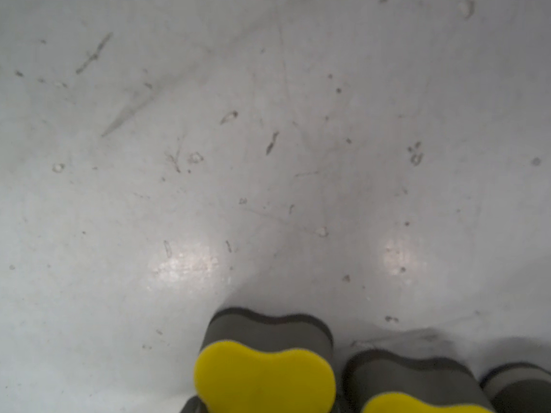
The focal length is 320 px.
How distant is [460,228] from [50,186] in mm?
115

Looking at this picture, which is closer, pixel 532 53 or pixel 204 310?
pixel 532 53

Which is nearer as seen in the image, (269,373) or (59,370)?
(269,373)

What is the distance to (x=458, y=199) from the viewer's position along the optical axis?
3.33 inches

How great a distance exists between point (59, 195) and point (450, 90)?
0.11 m

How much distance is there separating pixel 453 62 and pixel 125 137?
8.3cm

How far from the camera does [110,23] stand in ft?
0.27

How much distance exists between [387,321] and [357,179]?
4.1 cm

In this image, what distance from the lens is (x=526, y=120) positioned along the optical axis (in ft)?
0.26

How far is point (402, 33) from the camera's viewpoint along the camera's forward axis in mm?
77

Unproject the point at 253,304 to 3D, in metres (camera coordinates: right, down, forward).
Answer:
(-0.007, 0.028, 0.097)

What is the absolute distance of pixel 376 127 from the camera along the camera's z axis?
3.23 inches

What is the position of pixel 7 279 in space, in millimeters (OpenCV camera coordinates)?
(-88, 23, 102)

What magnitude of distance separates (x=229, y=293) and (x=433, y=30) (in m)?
0.08

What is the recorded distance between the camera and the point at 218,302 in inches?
3.85

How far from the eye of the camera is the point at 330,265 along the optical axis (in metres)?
0.09

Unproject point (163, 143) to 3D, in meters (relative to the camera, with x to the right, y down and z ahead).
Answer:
(-0.030, -0.015, 0.087)

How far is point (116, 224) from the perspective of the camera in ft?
0.31

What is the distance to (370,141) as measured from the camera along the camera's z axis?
0.08m

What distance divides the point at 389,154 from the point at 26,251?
0.364 ft

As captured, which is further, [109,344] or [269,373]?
[109,344]
